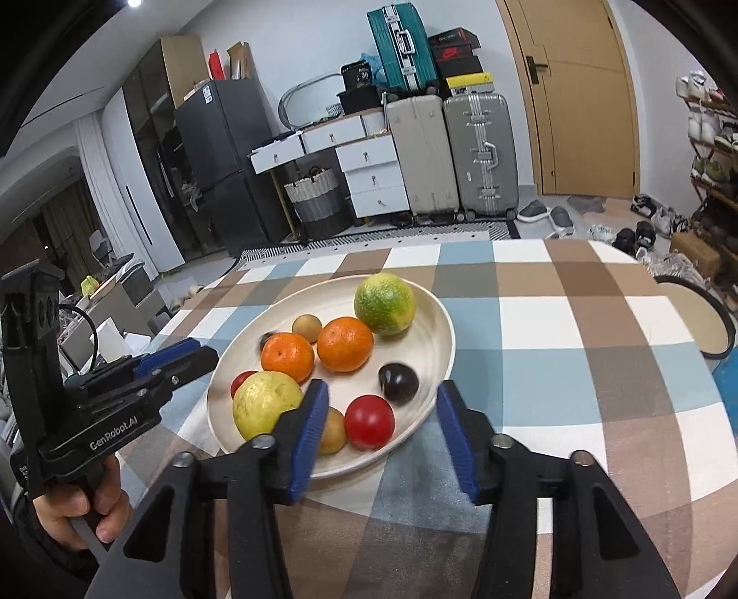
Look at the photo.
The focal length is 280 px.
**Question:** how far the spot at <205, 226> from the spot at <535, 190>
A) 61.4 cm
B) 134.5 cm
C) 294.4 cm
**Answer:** C) 294.4 cm

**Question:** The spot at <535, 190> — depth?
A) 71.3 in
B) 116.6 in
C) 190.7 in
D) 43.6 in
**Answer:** A) 71.3 in

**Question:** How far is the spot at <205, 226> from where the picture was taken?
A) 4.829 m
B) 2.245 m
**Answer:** B) 2.245 m

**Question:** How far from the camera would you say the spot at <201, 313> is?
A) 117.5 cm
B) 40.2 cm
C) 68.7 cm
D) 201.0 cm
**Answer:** B) 40.2 cm

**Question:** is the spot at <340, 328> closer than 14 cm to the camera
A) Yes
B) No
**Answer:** B) No

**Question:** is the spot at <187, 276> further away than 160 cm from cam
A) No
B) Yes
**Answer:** B) Yes

